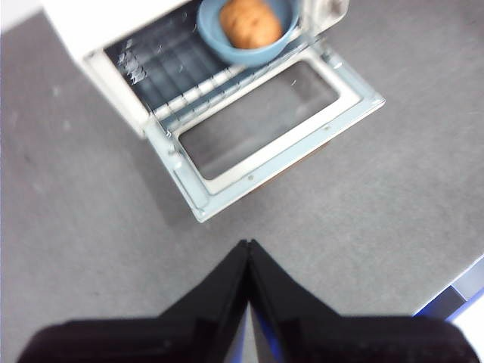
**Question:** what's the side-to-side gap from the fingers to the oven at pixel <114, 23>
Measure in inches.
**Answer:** For the oven at pixel <114, 23>: 5.2 in left.

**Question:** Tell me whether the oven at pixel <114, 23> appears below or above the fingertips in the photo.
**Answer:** In the photo, the oven at pixel <114, 23> is above the fingertips.

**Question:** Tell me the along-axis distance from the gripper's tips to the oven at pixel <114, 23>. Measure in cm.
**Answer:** Close to 26.8 cm.

